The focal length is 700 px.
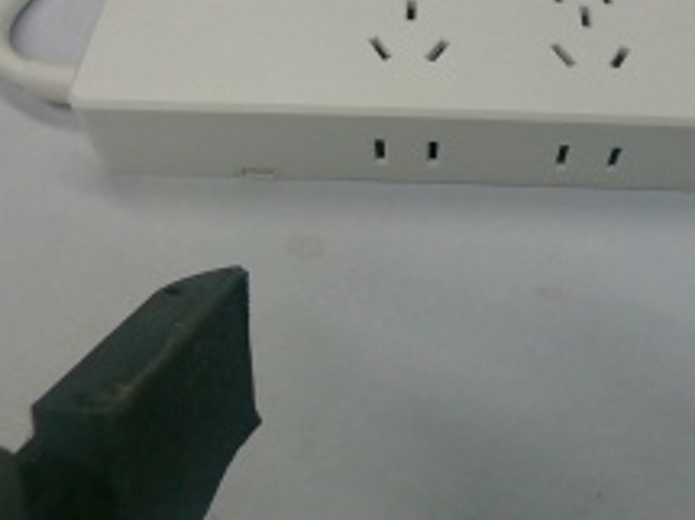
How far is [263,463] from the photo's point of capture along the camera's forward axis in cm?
14.1

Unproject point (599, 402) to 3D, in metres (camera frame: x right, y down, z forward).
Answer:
(0.053, 0.030, 0.141)

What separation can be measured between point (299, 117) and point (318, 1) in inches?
1.42

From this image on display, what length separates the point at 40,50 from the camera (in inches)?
8.19

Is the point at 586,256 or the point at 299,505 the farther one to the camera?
the point at 586,256

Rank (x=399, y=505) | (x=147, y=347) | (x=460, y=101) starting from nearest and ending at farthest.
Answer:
(x=147, y=347)
(x=399, y=505)
(x=460, y=101)

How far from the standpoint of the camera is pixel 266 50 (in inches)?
6.65

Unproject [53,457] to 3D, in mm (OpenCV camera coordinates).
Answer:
(-26, 18, 68)

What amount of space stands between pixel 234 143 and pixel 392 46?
1.72 inches

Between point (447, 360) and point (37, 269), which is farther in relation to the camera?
point (37, 269)

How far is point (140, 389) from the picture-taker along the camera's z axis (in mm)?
70

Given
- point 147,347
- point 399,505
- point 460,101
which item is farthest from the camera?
point 460,101

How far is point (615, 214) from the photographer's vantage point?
16.5 cm

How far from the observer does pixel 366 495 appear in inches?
5.34

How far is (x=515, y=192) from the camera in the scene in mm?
171

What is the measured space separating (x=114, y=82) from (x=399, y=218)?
0.234 ft

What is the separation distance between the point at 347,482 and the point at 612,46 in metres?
0.117

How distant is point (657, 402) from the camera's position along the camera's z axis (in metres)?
0.140

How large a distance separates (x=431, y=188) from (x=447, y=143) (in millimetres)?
15

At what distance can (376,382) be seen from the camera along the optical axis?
14.8 cm

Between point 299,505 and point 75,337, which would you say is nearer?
point 299,505

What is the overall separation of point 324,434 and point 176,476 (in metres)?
0.068

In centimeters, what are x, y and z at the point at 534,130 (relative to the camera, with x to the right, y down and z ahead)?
(4.3, -3.0, 15.6)
